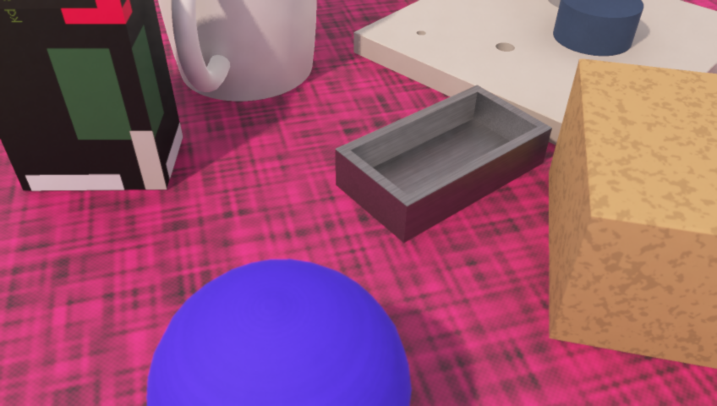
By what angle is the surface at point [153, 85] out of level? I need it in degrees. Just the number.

90

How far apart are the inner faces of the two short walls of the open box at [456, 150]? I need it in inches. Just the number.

3.0

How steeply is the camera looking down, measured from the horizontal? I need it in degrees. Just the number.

41

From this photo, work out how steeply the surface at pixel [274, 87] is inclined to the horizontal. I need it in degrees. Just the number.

82

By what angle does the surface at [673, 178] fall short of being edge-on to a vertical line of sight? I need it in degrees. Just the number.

90

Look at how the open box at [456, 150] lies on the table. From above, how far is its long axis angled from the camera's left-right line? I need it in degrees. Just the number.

38

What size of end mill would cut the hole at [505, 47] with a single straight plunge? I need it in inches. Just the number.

0.4

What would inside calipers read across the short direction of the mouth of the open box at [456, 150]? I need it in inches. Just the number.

1.4

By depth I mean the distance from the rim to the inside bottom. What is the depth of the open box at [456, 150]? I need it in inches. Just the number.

0.6

